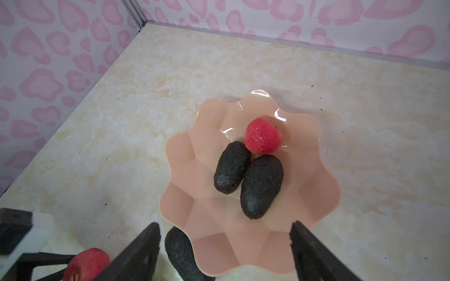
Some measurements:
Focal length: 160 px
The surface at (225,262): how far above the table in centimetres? approximately 5.2 centimeters
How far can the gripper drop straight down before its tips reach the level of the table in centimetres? approximately 18.2 centimeters
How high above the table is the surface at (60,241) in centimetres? approximately 0.0 centimeters
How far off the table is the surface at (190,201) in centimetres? approximately 3.3 centimeters
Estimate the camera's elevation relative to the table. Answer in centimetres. approximately 28.6 centimeters
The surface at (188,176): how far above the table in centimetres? approximately 3.3 centimeters
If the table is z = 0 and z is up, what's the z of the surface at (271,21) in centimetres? approximately 2.1 centimeters
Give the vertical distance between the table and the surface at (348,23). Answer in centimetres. approximately 3.3 centimeters
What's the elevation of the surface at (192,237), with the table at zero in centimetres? approximately 5.0 centimeters
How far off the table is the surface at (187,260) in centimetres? approximately 4.8 centimeters
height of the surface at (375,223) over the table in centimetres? approximately 0.0 centimeters
